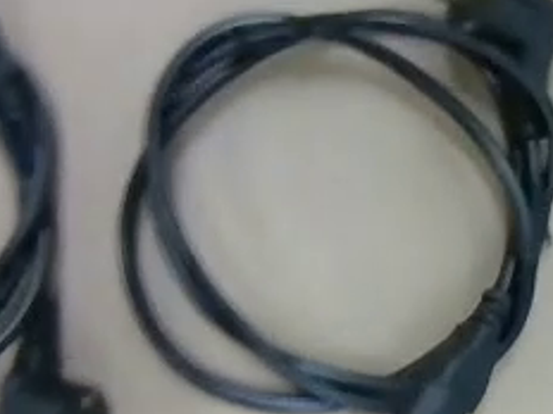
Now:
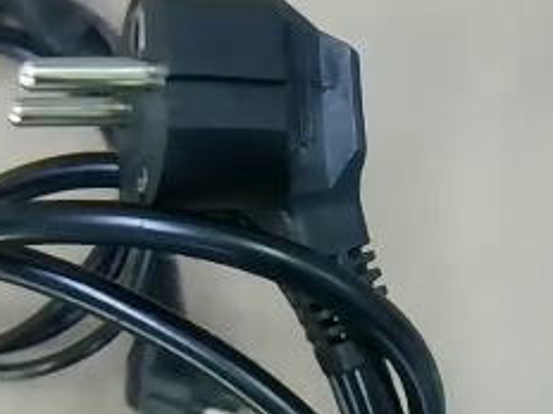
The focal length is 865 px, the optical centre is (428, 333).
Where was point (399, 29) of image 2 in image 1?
[285, 98]
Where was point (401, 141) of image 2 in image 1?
[278, 197]
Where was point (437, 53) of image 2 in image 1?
[317, 121]
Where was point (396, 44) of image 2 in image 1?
[282, 110]
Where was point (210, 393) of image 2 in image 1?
out of view
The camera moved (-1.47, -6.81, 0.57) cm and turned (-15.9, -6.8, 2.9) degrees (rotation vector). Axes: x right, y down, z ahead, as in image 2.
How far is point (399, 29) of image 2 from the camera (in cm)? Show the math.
Same point in image 1: (285, 98)
Lens distortion: too large to triangulate
Depth by eye ≈ 27.7 cm
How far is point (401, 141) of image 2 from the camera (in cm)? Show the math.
Same point in image 1: (278, 197)
Lens distortion: small
With the camera's turn undone = (278, 197) rotated by (15.9, 6.8, -2.9) degrees = (361, -57)
Disparity in y = -57 - 141 = -198 px
Pixels from centre = -57 - 333 = -390 px
Depth = (focal length × move down - pixels from centre × move ahead) / disparity = (865 × (-6.81) - (-390) × 0.57) / (-198) = (-5890.65 - (-222.3)) / (-198) = -5668.35 / (-198) = 28.6 cm
